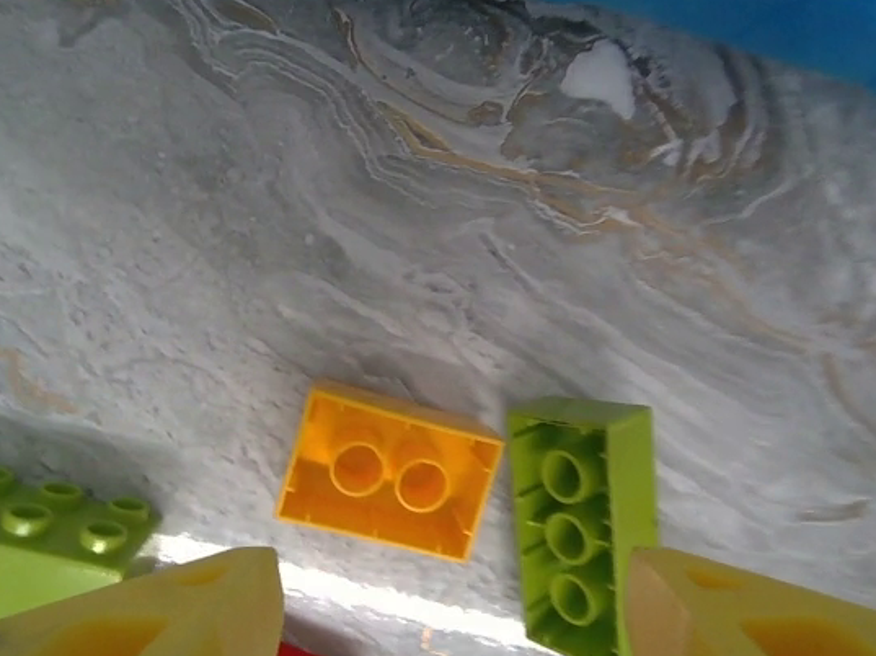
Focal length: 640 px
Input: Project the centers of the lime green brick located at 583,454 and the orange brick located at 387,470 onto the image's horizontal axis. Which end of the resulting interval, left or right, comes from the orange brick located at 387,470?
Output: left
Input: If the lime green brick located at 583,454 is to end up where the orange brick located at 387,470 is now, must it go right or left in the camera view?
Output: left
